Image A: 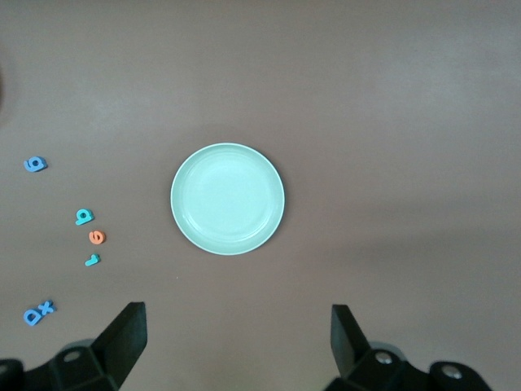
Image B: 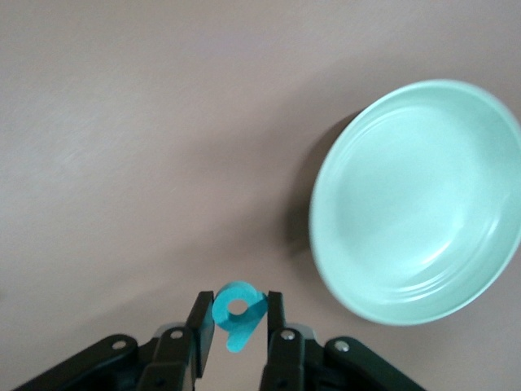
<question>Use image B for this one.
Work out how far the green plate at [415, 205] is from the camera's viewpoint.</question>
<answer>10.6 inches</answer>
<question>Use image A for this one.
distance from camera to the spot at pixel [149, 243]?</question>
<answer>23.3 inches</answer>
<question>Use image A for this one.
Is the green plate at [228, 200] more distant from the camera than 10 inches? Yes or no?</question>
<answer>yes</answer>
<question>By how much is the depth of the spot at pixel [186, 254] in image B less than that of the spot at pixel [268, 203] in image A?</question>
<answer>12.5 inches</answer>
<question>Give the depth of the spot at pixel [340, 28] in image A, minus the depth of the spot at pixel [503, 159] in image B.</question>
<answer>10.2 inches</answer>
